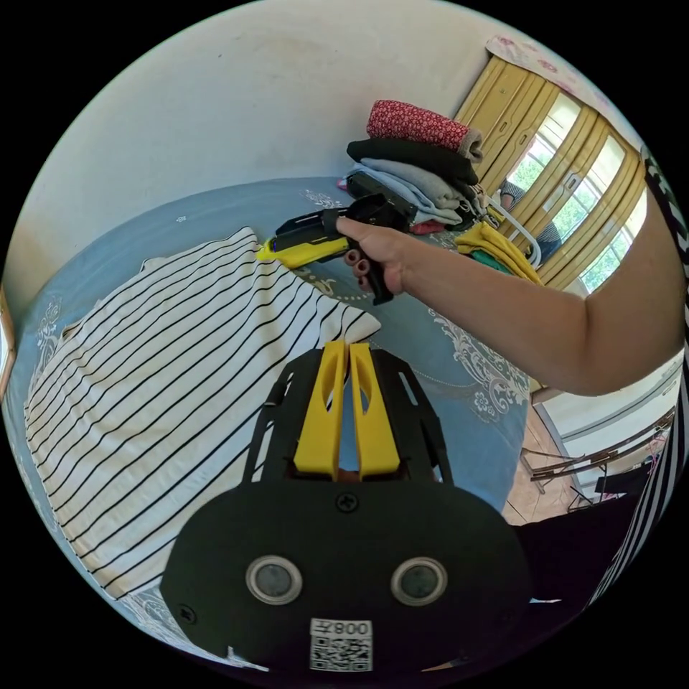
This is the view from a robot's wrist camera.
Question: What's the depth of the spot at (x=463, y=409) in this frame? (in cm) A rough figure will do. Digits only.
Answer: 30

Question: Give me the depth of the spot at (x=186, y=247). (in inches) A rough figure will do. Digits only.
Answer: 11

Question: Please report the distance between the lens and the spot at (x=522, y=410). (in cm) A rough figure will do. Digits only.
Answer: 35

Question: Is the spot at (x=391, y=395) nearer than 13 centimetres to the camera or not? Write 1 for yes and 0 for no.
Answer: 1

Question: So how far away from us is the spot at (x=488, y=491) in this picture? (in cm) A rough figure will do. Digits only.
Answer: 23

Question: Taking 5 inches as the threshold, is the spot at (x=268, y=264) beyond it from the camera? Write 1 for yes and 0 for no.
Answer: 1

